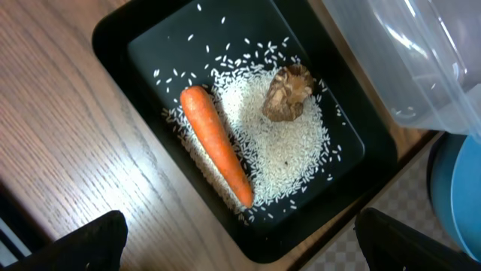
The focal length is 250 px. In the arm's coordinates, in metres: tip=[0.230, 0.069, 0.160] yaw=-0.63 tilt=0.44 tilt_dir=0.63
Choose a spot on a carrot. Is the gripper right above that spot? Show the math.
Carrot: at (198, 105)
Where the gripper would land: (219, 164)
Gap right in the image ≈ -0.020 m
Gap up in the image ≈ 0.057 m
Image right, in the arm's axes = (cos(yaw), sin(yaw)) = (cos(-0.63), sin(-0.63)) = (0.808, -0.589)
Image up, in the arm's axes = (-sin(yaw), cos(yaw)) = (0.589, 0.808)
Move = gap right * image right + gap up * image up = -0.020 * (0.808, -0.589) + 0.057 * (0.589, 0.808) = (0.017, 0.058) m
Goal = tip + move = (0.230, 0.069) + (0.017, 0.058) = (0.247, 0.127) m
Distance to move = sqrt(0.017^2 + 0.058^2) = 0.060 m
Lined up (within 0.02 m)? 0.060 >= 0.02, so no
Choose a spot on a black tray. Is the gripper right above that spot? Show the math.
Black tray: at (140, 44)
Where the gripper would land: (219, 164)
Gap right in the image ≈ -0.079 m
Gap up in the image ≈ 0.120 m
Image right, in the arm's axes = (cos(yaw), sin(yaw)) = (cos(-0.63), sin(-0.63)) = (0.808, -0.589)
Image up, in the arm's axes = (-sin(yaw), cos(yaw)) = (0.589, 0.808)
Move = gap right * image right + gap up * image up = -0.079 * (0.808, -0.589) + 0.120 * (0.589, 0.808) = (0.007, 0.143) m
Goal = tip + move = (0.230, 0.069) + (0.007, 0.143) = (0.237, 0.212) m
Distance to move = sqrt(0.007^2 + 0.143^2) = 0.143 m
Lined up (within 0.02 m)? 0.143 >= 0.02, so no
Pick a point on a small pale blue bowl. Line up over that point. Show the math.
Small pale blue bowl: at (456, 164)
Where the gripper would land: (219, 164)
Gap right in the image ≈ 0.241 m
Gap up in the image ≈ 0.002 m
Image right, in the arm's axes = (cos(yaw), sin(yaw)) = (cos(-0.63), sin(-0.63)) = (0.808, -0.589)
Image up, in the arm's axes = (-sin(yaw), cos(yaw)) = (0.589, 0.808)
Move = gap right * image right + gap up * image up = 0.241 * (0.808, -0.589) + 0.002 * (0.589, 0.808) = (0.196, -0.140) m
Goal = tip + move = (0.230, 0.069) + (0.196, -0.140) = (0.426, -0.071) m
Distance to move = sqrt(0.196^2 + (-0.140)^2) = 0.241 m
Lined up before moving (within 0.02 m)? 0.241 >= 0.02, so no
